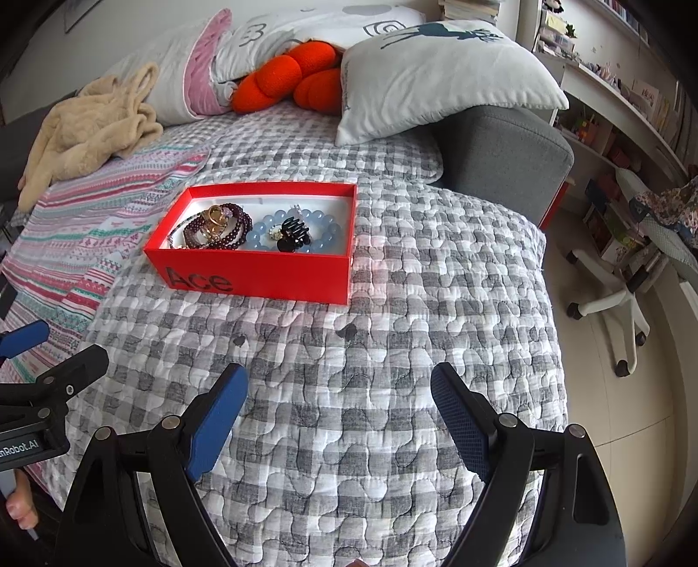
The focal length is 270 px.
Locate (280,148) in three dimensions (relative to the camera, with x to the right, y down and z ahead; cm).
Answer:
(-11.1, -26.6, 42.9)

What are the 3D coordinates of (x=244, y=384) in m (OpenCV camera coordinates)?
(-0.042, 0.039, 0.106)

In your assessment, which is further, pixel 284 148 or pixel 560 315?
pixel 560 315

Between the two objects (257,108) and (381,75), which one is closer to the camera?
(381,75)

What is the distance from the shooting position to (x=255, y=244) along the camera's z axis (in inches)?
8.16

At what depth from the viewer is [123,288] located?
23.2 centimetres

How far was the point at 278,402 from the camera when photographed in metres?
0.178

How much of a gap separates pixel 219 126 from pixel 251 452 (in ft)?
2.817

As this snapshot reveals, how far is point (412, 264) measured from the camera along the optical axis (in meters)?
0.253

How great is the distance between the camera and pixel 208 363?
19.1 centimetres

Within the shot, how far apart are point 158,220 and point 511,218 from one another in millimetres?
502

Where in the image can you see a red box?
(262, 279)

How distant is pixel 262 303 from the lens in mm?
226

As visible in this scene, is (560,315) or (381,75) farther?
(560,315)

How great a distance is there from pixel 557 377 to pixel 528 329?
6.0 centimetres

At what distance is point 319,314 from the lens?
0.220m

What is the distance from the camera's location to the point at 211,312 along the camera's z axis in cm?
22.1

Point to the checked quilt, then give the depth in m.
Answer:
[393, 371], 0.190 m

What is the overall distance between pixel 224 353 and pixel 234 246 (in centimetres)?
8.9
